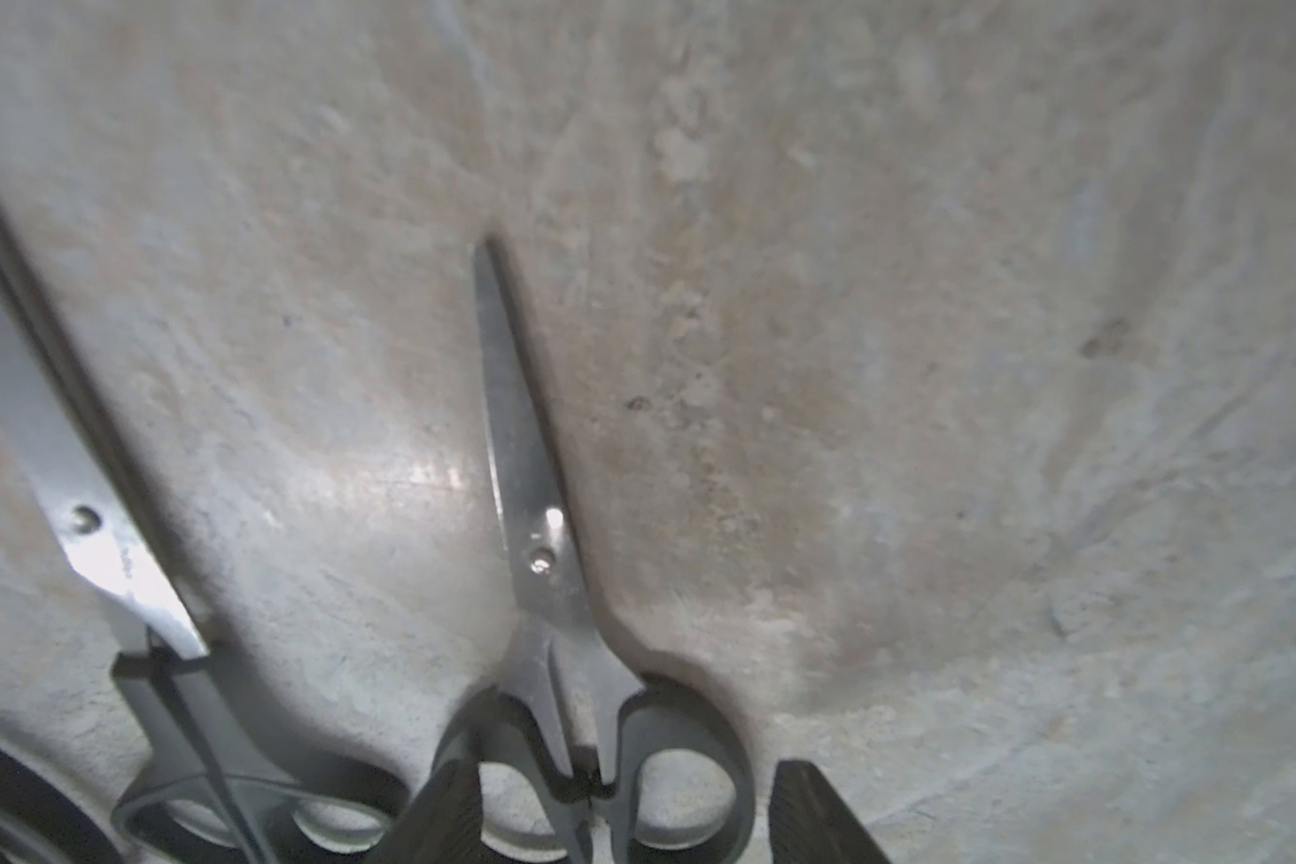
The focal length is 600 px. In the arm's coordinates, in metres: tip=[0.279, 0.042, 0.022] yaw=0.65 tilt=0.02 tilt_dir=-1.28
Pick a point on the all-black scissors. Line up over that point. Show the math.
All-black scissors: at (652, 715)
Spot straight below the gripper: (627, 730)
Error right in the picture: about 0.004 m
Error up in the picture: about 0.003 m
Picture right, in the arm's axes = (cos(yaw), sin(yaw)) = (cos(0.65), sin(0.65)) = (0.796, 0.605)
Picture up, in the arm's axes = (-sin(yaw), cos(yaw)) = (-0.605, 0.796)
Move = error right * picture right + error up * picture up = 0.004 * (0.796, 0.605) + 0.003 * (-0.605, 0.796) = (0.001, 0.005) m
Target = tip + move = (0.279, 0.042) + (0.001, 0.005) = (0.280, 0.047) m
Length of the move = sqrt(0.001^2 + 0.005^2) = 0.005 m
Lined up already (within 0.02 m)? 0.005 < 0.02, so yes
